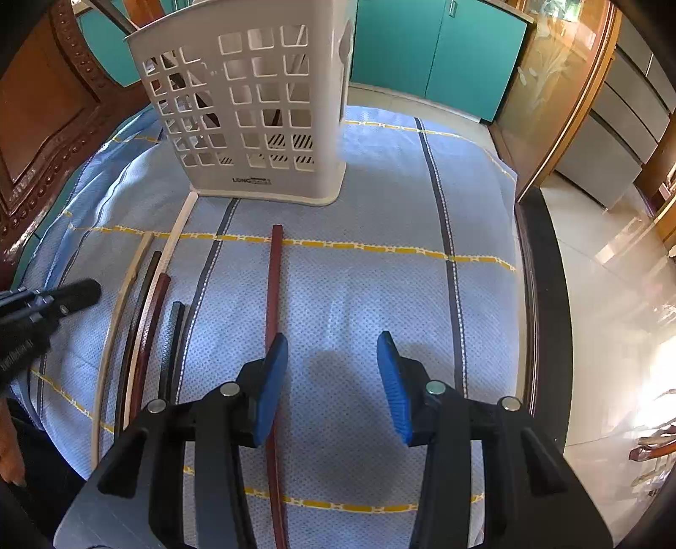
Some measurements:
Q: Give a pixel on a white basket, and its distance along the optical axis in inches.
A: column 249, row 110, 5.2 inches
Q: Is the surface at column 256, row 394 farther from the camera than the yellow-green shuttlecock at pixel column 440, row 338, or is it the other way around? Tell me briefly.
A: I can't find the yellow-green shuttlecock in this picture.
